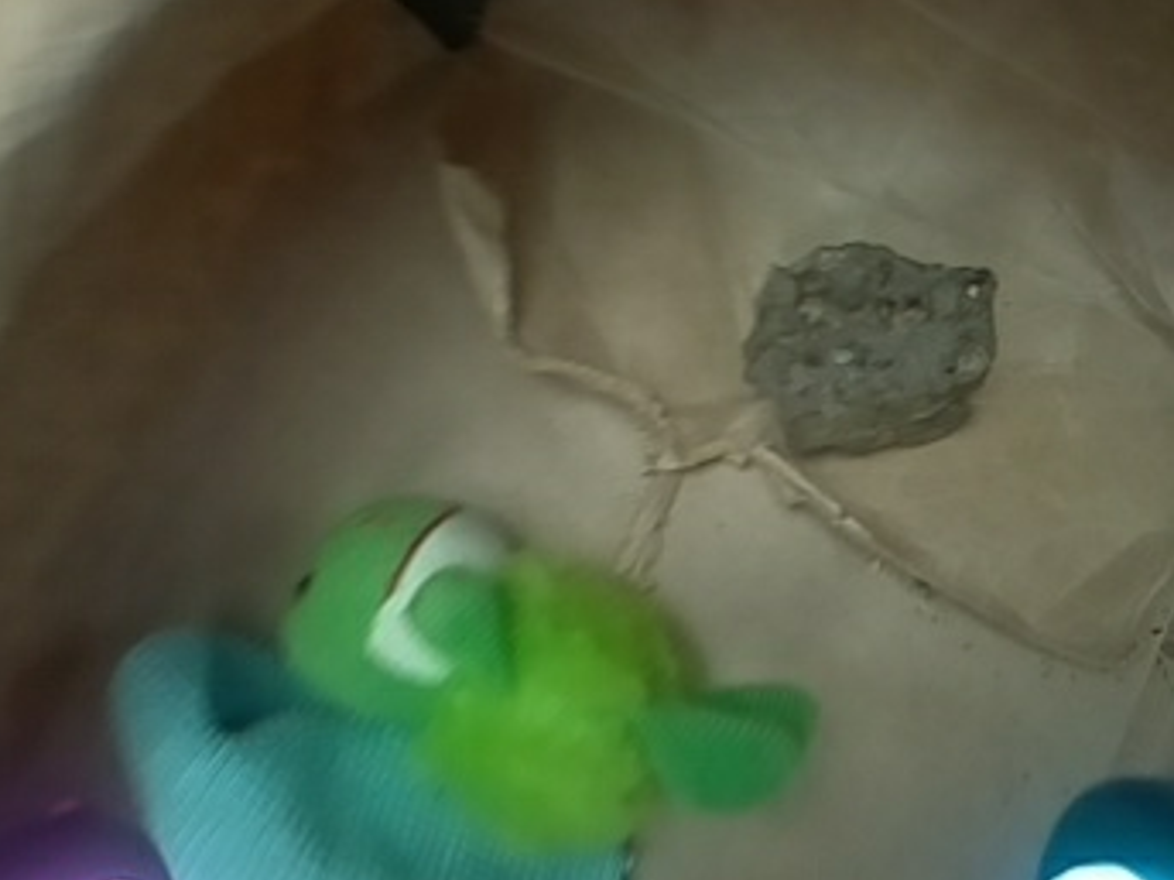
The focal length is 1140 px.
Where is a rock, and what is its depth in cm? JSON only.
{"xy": [871, 350], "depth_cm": 18.0}
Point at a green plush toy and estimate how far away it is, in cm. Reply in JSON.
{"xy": [542, 679], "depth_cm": 15.9}
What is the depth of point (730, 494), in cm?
20.4
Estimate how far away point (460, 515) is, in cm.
17.7
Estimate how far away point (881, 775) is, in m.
0.195
